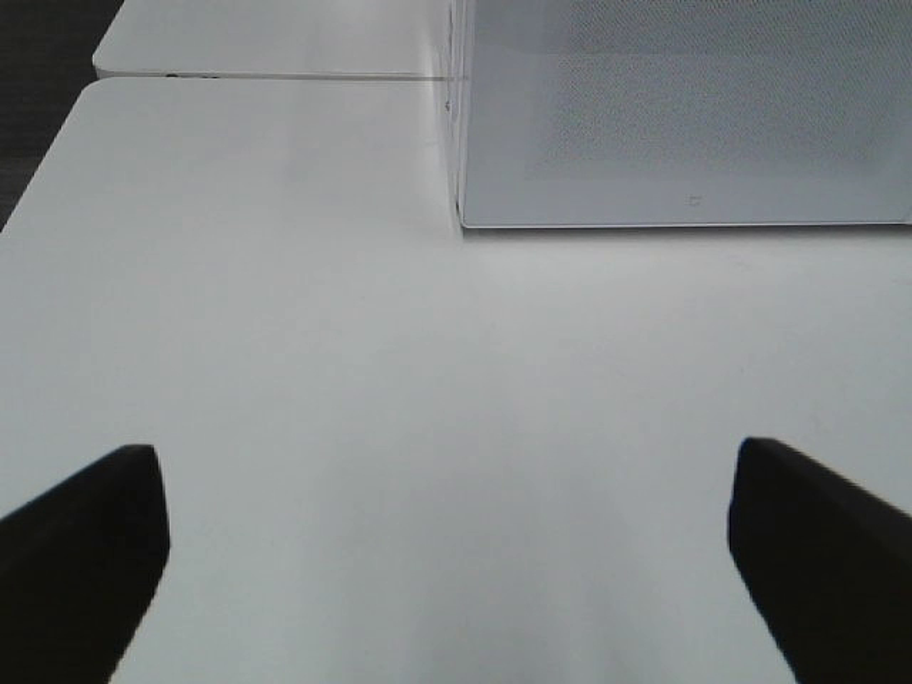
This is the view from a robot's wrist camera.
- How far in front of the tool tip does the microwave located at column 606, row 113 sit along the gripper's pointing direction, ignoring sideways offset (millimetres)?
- 367 millimetres
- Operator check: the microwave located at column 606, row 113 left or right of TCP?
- Right
